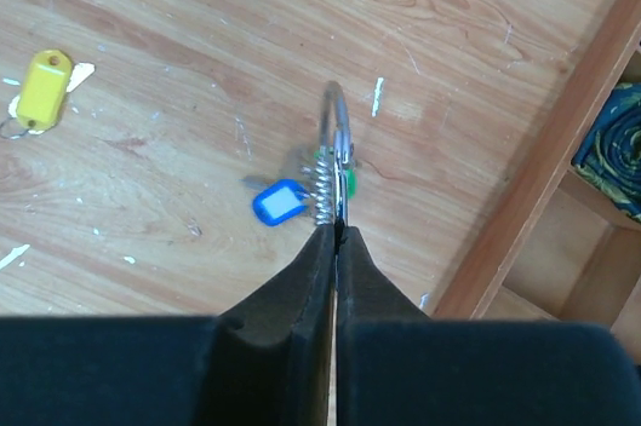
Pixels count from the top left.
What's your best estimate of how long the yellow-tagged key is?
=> 49 millimetres
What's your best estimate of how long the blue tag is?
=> 31 millimetres
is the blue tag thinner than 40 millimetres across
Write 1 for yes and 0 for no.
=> 1
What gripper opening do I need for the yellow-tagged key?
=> 23 millimetres
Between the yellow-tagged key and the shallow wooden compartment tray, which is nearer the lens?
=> The yellow-tagged key
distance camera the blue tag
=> 276 millimetres
